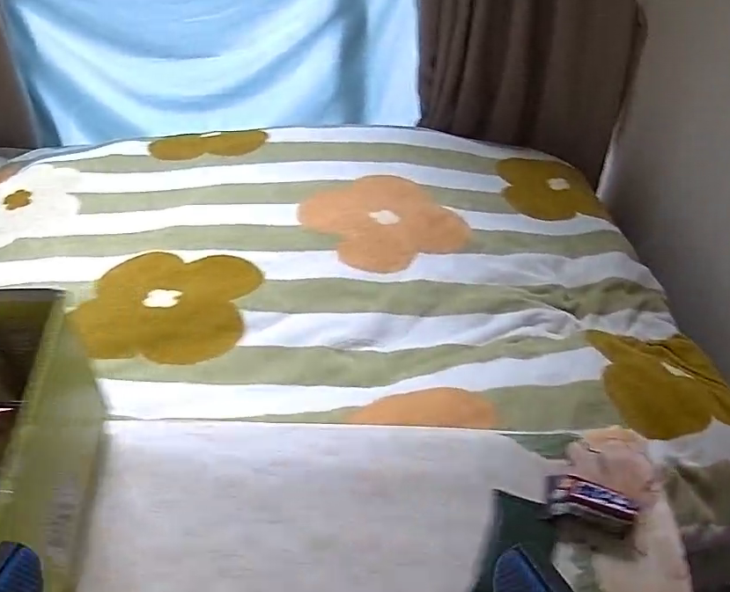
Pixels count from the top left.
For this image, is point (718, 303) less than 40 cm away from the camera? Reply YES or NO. NO.
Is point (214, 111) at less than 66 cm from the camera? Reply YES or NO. NO.
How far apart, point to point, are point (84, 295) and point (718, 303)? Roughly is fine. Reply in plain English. Around 112 cm.
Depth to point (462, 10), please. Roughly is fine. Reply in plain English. The depth is 110 cm.
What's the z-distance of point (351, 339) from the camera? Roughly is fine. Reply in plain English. Its depth is about 71 cm.
